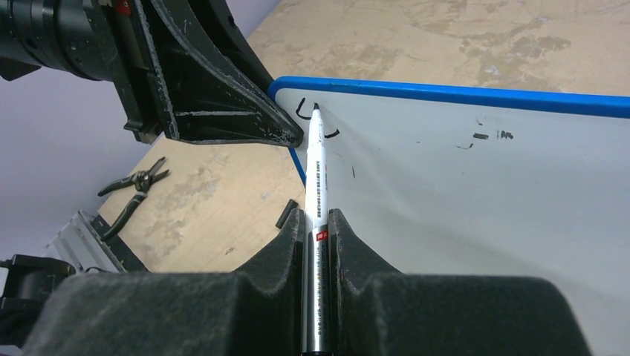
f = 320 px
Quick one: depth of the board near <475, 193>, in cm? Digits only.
17.0
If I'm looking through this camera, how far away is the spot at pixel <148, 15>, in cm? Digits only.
15.3
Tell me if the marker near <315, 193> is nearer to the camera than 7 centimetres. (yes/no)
no
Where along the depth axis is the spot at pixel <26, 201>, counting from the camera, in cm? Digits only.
55.9
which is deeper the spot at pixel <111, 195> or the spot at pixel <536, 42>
spot at pixel <111, 195>
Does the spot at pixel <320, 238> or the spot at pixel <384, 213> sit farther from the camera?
spot at pixel <384, 213>
